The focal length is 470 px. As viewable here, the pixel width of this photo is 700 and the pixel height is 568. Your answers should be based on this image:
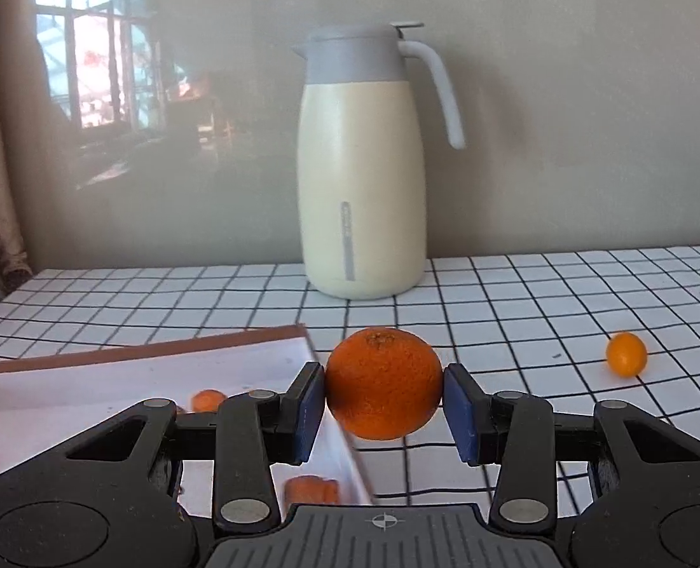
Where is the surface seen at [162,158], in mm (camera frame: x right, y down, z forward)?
(-255, -165, 592)

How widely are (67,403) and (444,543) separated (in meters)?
0.369

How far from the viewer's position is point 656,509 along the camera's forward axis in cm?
5.4

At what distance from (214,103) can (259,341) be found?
0.358 meters

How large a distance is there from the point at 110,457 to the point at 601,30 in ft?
2.128

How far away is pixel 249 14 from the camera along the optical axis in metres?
0.512

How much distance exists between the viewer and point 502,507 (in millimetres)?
63

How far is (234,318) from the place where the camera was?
0.471 m

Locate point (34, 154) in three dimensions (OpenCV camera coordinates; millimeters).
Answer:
(-493, -191, 597)

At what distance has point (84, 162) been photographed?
60.0 cm

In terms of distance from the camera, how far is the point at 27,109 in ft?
1.870

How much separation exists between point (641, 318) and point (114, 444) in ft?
1.519

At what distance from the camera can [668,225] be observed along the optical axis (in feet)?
1.884

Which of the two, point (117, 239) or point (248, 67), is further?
point (117, 239)

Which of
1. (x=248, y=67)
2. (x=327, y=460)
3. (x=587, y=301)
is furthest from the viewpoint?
(x=248, y=67)

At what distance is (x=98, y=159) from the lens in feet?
1.958

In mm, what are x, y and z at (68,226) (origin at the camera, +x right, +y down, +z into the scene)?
(-435, -82, 639)

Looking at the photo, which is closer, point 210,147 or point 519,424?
point 519,424

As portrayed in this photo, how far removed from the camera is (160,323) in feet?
1.531

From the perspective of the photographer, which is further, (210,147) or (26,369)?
(210,147)

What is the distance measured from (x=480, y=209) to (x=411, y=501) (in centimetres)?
42.4

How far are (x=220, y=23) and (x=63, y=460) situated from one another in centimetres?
58.4

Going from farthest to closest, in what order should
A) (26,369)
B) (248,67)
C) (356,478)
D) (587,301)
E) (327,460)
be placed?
1. (248,67)
2. (587,301)
3. (26,369)
4. (327,460)
5. (356,478)
